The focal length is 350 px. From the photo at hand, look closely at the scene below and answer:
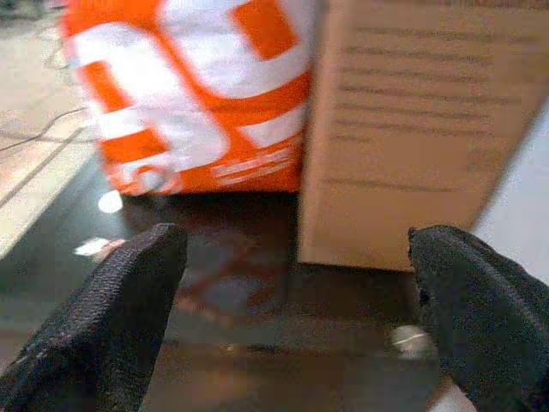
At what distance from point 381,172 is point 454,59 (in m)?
0.113

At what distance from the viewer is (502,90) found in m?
0.271

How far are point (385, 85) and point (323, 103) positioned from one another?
5.3 cm

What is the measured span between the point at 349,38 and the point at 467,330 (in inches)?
9.67

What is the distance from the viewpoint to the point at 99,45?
40.9 centimetres

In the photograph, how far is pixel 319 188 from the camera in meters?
0.363

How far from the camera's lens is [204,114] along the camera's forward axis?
43.5 centimetres

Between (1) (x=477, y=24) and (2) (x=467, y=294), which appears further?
(1) (x=477, y=24)

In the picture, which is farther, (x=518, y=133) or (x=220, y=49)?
(x=220, y=49)

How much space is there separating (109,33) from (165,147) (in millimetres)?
147

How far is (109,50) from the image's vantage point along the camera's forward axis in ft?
1.348

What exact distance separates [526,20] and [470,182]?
0.140 meters

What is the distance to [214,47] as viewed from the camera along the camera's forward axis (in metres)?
0.386

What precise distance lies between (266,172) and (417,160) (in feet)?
0.730

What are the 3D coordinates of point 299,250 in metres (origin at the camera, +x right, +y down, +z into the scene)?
(0.037, 0.063, 0.463)

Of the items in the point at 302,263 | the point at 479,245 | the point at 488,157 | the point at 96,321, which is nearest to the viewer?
the point at 96,321

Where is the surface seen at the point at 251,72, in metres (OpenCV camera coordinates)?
(-0.024, -0.152, 0.401)

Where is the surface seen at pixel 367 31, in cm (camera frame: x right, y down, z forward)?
(7.2, -13.0, 25.9)

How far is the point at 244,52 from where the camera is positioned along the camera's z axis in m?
0.387

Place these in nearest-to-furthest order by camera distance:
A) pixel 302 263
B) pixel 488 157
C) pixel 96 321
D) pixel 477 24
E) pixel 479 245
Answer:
pixel 96 321 → pixel 479 245 → pixel 477 24 → pixel 488 157 → pixel 302 263

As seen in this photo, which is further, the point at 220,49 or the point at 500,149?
the point at 220,49

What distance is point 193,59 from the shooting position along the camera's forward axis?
396 mm

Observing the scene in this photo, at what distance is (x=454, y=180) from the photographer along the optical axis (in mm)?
329
